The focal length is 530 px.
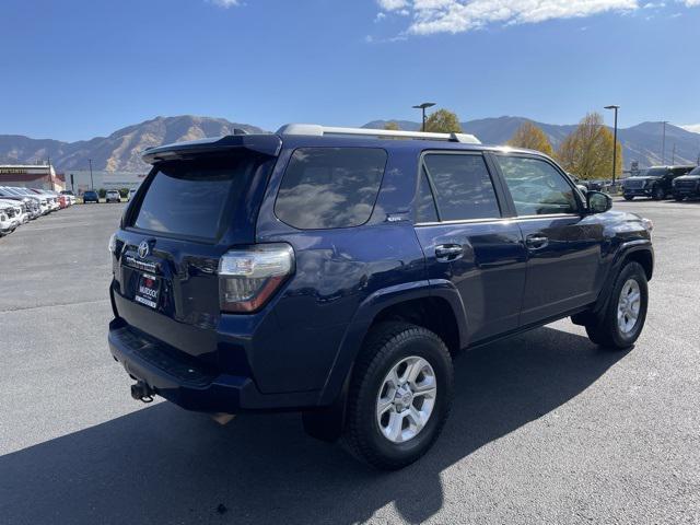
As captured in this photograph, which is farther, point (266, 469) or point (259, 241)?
point (266, 469)

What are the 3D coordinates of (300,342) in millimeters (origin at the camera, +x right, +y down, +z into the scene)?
(-242, 391, 2582)

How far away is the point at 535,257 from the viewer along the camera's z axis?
12.7 feet

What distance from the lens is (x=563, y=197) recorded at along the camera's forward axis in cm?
438

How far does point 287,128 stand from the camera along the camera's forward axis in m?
3.01

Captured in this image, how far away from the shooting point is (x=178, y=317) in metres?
2.77

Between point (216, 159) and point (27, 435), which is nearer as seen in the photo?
point (216, 159)

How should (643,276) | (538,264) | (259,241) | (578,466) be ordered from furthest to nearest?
(643,276)
(538,264)
(578,466)
(259,241)

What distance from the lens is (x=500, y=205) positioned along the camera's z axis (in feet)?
12.3

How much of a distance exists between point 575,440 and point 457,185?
1782 millimetres

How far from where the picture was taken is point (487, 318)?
3.56m

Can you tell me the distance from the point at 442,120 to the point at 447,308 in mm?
52813

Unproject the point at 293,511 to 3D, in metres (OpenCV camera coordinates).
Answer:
(-0.29, 1.26, 2.69)

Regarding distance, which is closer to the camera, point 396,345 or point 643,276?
point 396,345

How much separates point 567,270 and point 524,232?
0.66m

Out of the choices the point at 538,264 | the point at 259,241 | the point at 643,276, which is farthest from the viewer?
the point at 643,276

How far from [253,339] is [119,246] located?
1.51 m

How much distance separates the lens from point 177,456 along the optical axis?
10.6ft

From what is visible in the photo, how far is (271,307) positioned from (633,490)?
6.99 ft

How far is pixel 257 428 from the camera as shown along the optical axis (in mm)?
3594

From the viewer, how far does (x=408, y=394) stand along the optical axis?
3062 millimetres

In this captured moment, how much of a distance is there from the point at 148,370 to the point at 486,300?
6.94ft

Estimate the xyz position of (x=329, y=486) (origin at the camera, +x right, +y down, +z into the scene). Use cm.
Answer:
(-11, 122, 290)
